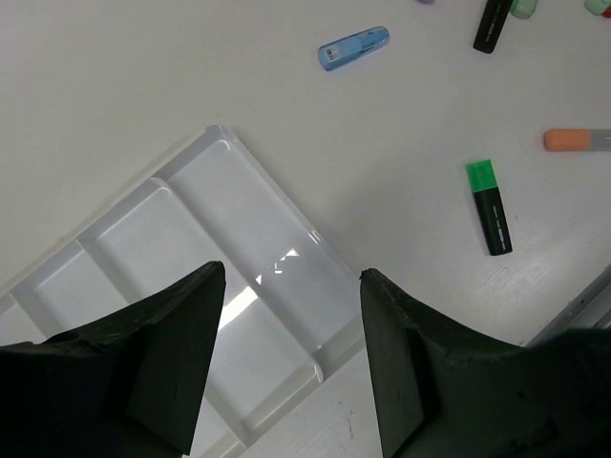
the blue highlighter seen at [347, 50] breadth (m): 0.025
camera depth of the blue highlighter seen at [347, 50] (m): 0.414
